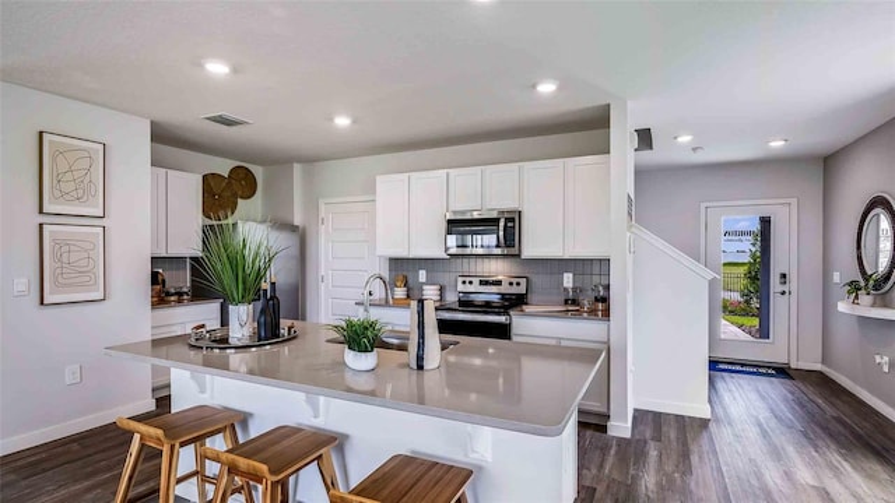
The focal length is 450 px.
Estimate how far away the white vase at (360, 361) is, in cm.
187.0
